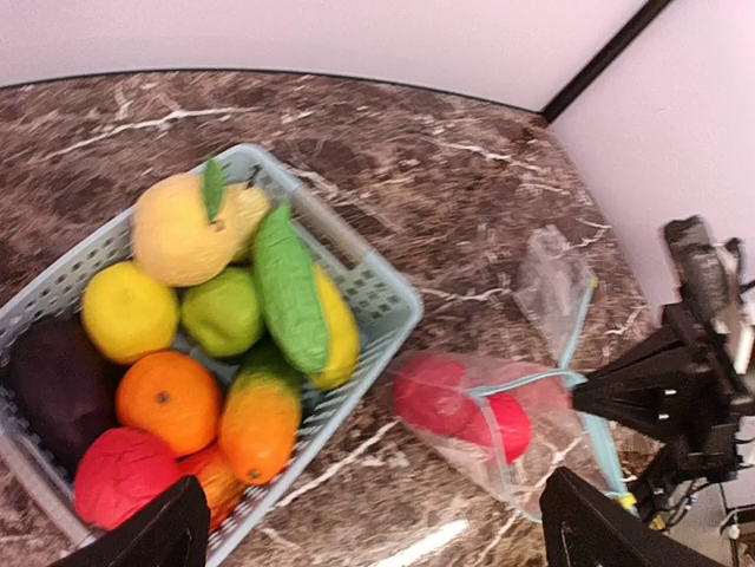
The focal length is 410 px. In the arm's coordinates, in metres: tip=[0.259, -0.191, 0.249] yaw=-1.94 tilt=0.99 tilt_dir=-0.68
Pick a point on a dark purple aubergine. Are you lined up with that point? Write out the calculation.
Dark purple aubergine: at (64, 384)
Going straight down, the gripper lands at: (262, 490)
Offset right in the image ≈ -0.136 m
Offset up in the image ≈ 0.047 m
Image right, in the arm's axes = (cos(yaw), sin(yaw)) = (cos(-1.94), sin(-1.94)) = (-0.361, -0.933)
Image up, in the arm's axes = (-sin(yaw), cos(yaw)) = (0.933, -0.361)
Move = offset right × image right + offset up × image up = -0.136 × (-0.361, -0.933) + 0.047 × (0.933, -0.361) = (0.093, 0.110) m
New position = tip + move = (0.259, -0.191) + (0.093, 0.110) = (0.352, -0.081) m
Distance to move = √(0.093² + 0.110²) = 0.144 m
Lined up (within 0.02 m)? 0.144 ≥ 0.02, so no
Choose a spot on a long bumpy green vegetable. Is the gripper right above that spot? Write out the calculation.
Long bumpy green vegetable: at (295, 318)
Going straight down, the gripper lands at: (262, 490)
Offset right in the image ≈ 0.011 m
Offset up in the image ≈ 0.111 m
Image right, in the arm's axes = (cos(yaw), sin(yaw)) = (cos(-1.94), sin(-1.94)) = (-0.361, -0.933)
Image up, in the arm's axes = (-sin(yaw), cos(yaw)) = (0.933, -0.361)
Move = offset right × image right + offset up × image up = 0.011 × (-0.361, -0.933) + 0.111 × (0.933, -0.361) = (0.100, -0.050) m
New position = tip + move = (0.259, -0.191) + (0.100, -0.050) = (0.359, -0.241) m
Distance to move = √(0.100² + (-0.050)²) = 0.112 m
Lined up (within 0.02 m)? 0.112 ≥ 0.02, so no
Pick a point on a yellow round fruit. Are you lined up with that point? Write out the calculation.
Yellow round fruit: at (130, 312)
Going straight down, the gripper lands at: (262, 490)
Offset right in the image ≈ -0.100 m
Offset up in the image ≈ 0.104 m
Image right, in the arm's axes = (cos(yaw), sin(yaw)) = (cos(-1.94), sin(-1.94)) = (-0.361, -0.933)
Image up, in the arm's axes = (-sin(yaw), cos(yaw)) = (0.933, -0.361)
Move = offset right × image right + offset up × image up = -0.100 × (-0.361, -0.933) + 0.104 × (0.933, -0.361) = (0.133, 0.056) m
New position = tip + move = (0.259, -0.191) + (0.133, 0.056) = (0.392, -0.135) m
Distance to move = √(0.133² + 0.056²) = 0.144 m
Lined up (within 0.02 m)? 0.144 ≥ 0.02, so no
